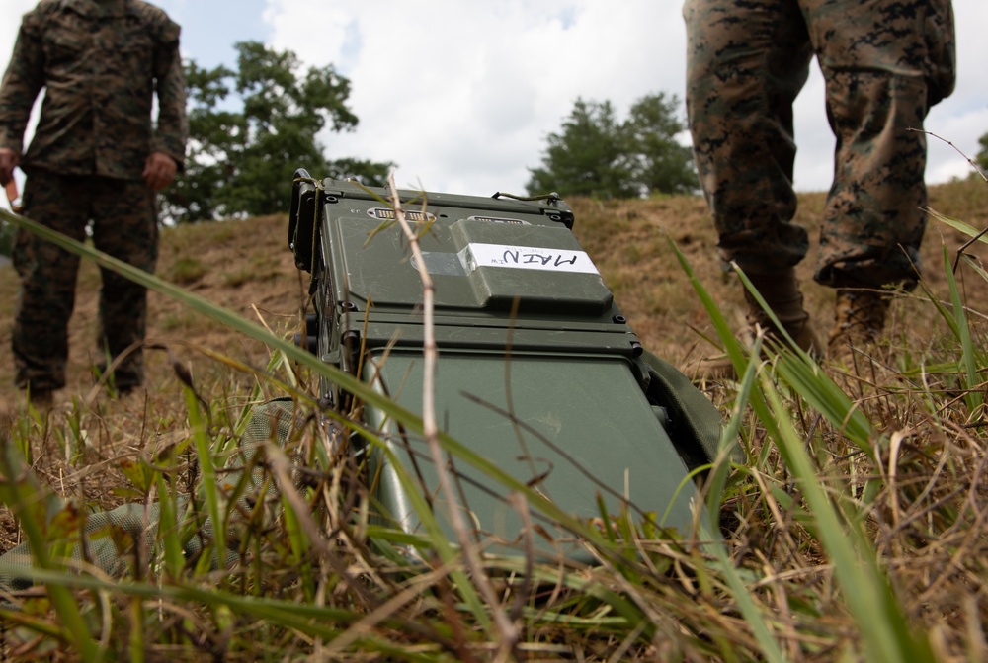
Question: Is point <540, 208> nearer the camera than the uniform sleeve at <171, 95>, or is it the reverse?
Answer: point <540, 208>

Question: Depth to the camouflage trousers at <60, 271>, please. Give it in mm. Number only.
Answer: 3754

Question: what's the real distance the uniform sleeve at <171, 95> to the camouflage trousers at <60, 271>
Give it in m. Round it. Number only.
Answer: 0.80

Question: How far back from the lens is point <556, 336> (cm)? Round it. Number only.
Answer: 186

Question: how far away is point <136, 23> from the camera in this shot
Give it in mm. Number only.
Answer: 3948

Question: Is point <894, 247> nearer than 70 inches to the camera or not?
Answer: no

